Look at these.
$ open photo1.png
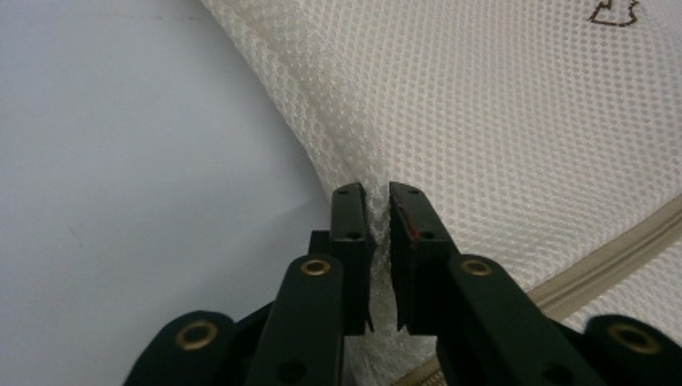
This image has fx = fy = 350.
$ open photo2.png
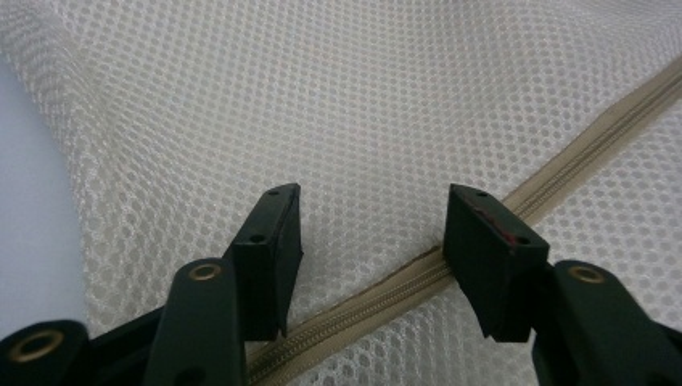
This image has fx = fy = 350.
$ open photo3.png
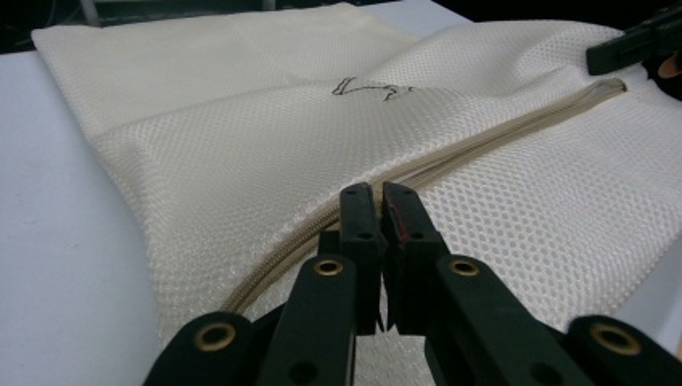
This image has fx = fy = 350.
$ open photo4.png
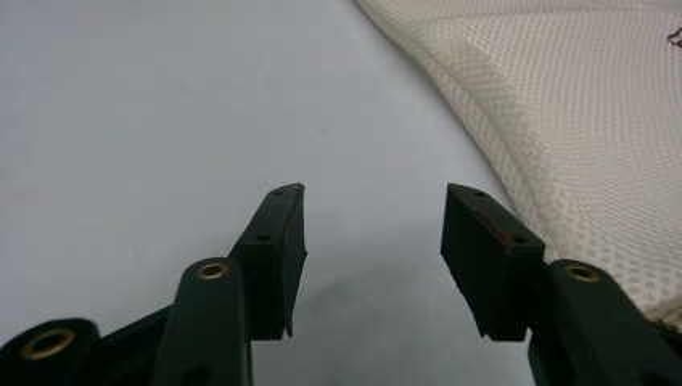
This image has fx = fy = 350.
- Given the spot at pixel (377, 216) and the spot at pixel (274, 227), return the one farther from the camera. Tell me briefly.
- My answer is the spot at pixel (377, 216).
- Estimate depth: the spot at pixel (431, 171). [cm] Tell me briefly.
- About 15.5 cm.
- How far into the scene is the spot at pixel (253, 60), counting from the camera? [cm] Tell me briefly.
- Depth: 20.5 cm.
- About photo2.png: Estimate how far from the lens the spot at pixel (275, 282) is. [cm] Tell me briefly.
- 7.3 cm or so.
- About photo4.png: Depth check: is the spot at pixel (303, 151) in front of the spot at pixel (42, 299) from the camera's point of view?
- no
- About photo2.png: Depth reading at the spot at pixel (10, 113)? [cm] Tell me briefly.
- Estimated at 14.6 cm.
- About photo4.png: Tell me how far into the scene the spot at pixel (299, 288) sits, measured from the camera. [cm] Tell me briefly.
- 11.9 cm or so.
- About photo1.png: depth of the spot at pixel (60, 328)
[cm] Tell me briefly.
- About 9.9 cm from the camera.
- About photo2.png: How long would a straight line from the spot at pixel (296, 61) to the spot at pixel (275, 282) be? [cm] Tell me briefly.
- approx 12.6 cm
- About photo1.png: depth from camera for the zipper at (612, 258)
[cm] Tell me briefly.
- The depth is 14.6 cm.
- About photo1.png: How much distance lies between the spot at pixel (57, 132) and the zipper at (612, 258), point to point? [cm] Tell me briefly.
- Close to 22.1 cm.
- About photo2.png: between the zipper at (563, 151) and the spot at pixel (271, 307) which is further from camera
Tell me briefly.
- The zipper at (563, 151) is deeper.
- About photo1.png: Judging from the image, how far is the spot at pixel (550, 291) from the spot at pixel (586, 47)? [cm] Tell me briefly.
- That's roughly 14.2 cm.
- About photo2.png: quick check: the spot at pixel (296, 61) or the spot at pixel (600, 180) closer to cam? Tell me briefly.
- The spot at pixel (600, 180) is the nearer one.
